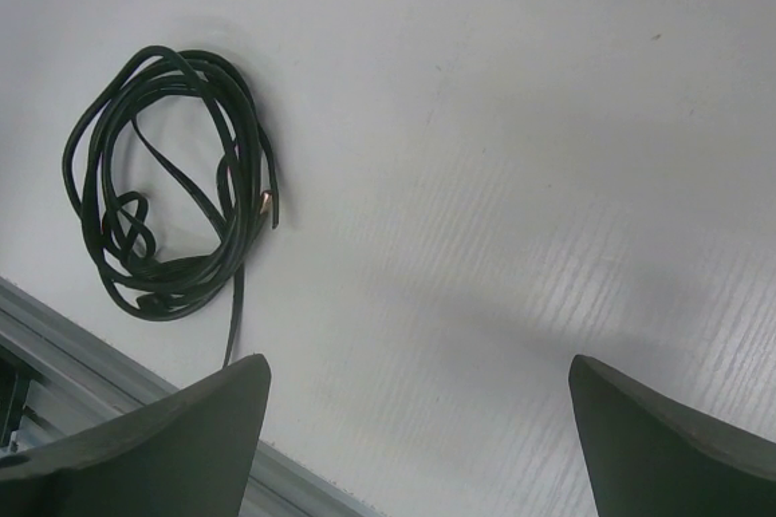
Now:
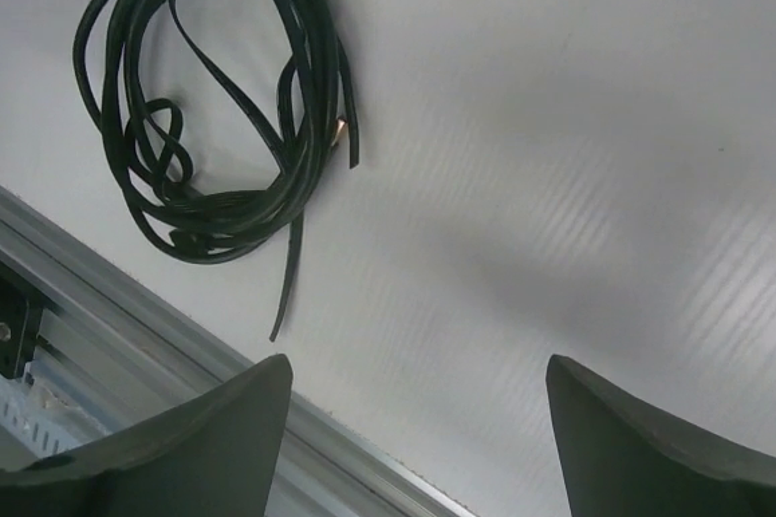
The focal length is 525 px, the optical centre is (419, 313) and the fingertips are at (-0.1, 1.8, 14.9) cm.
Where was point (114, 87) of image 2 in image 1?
[93, 184]
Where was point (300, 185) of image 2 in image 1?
[233, 245]
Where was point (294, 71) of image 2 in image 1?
[227, 158]
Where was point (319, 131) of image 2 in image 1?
[246, 200]
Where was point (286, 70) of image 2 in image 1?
[223, 158]
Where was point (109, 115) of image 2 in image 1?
[88, 206]
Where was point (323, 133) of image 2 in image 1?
[250, 202]
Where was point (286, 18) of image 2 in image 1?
[216, 118]
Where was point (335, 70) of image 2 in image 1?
[258, 153]
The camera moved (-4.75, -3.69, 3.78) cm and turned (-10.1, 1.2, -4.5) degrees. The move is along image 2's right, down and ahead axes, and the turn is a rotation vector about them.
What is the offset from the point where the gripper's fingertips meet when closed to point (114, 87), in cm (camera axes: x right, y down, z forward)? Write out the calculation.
Match in image 1: (93, 184)
Lens distortion: small
Without the rotation = (93, 184) rotated by (10.1, -1.2, 4.5) degrees = (71, 49)
Parallax in x = 71 − 114 = -43 px
Pixels from centre = 71 − 419 = -348 px
Depth = (focal length × move right − pixels from centre × move ahead) / parallax = (525 × (-4.75) − (-348) × 3.78) / (-43) = (-2493.75 − (-1315.44)) / (-43) = -1178.31 / (-43) = 27.4 cm
Right of the camera ≈ -16.1 cm
Down from the camera ≈ -12.0 cm
From the fingertips = (right, down, depth) − fingertips = (-16.1, -12.0, 27.4) − (-0.1, 1.8, 14.9) = (-16.0, -13.8, 12.5) cm
Would closing now pinch that exact spot? no
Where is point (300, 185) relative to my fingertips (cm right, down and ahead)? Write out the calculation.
Match in image 1: (233, 245)
Lens distortion: small
Without the rotation = (233, 245) rotated by (10.1, -1.2, 4.5) degrees = (222, 131)
Parallax in x = 222 − 300 = -78 px
Pixels from centre = 222 − 419 = -197 px
Depth = (focal length × move right − pixels from centre × move ahead) / parallax = (525 × (-4.75) − (-197) × 3.78) / (-78) = (-2493.75 − (-744.66)) / (-78) = -1749.09 / (-78) = 22.4 cm
Right of the camera = (x − centre x) × depth / focal length = (300 − 419) × 22.4 / 525 = -5.1 cm
Down from the camera = (y − centre y) × depth / focal length = (185 − 313) × 22.4 / 525 = -5.5 cm
From the fingertips = (right, down, depth) − fingertips = (-5.1, -5.5, 22.4) − (-0.1, 1.8, 14.9) = (-5.0, -7.3, 7.5) cm
Would closing now pinch that exact spot? no
